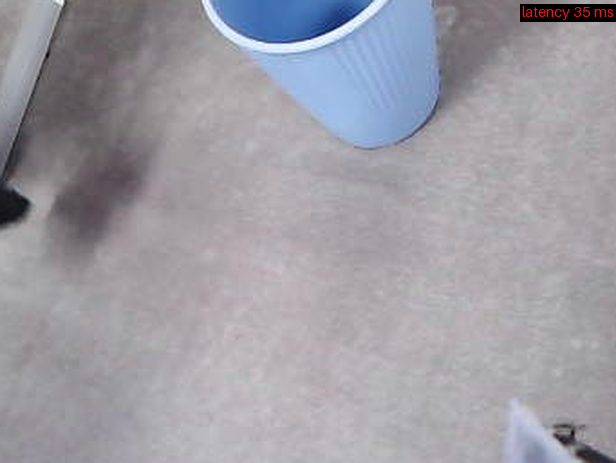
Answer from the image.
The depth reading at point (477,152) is 15 inches.
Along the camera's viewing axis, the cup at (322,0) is 15 inches out.
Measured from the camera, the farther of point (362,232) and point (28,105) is point (28,105).
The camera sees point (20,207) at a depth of 16 inches.
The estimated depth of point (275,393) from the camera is 14 inches.
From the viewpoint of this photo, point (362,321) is 14 inches away.
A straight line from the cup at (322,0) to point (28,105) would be 8 inches long.
